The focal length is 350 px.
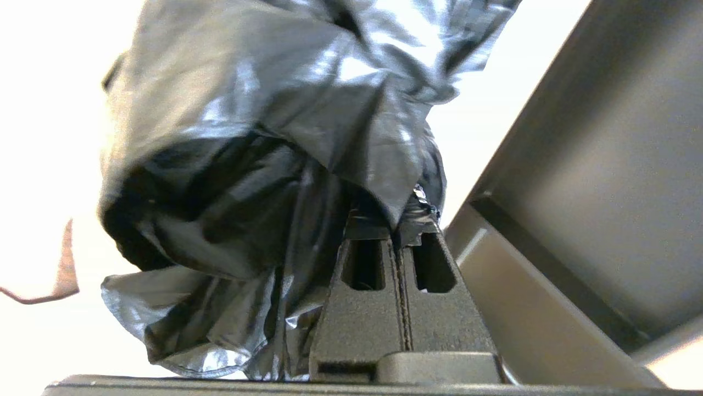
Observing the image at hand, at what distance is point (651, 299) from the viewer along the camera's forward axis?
1.134 feet

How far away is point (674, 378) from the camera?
339 millimetres

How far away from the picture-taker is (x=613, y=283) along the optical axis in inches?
14.69
